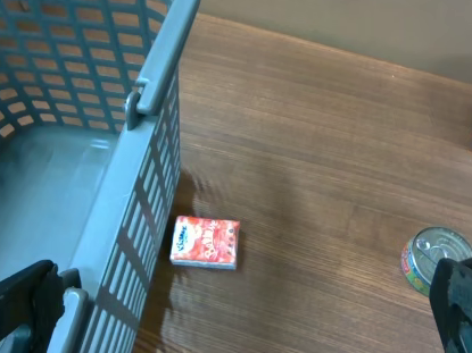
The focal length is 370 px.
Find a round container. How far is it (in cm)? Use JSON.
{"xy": [437, 243], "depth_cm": 41.5}
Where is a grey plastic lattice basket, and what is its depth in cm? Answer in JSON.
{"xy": [33, 36], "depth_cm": 36.3}
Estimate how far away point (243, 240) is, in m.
0.444
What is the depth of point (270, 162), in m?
0.505
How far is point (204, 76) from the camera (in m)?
0.589
